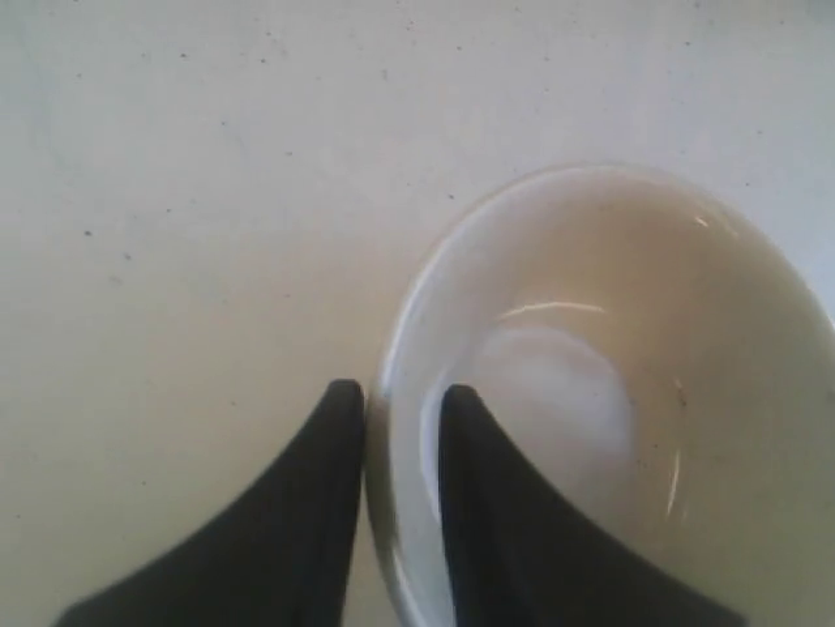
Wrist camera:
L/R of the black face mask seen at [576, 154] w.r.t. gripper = Not found.
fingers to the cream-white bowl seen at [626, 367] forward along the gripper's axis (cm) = 5.0
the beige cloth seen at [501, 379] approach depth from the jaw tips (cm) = No beige cloth in this image.
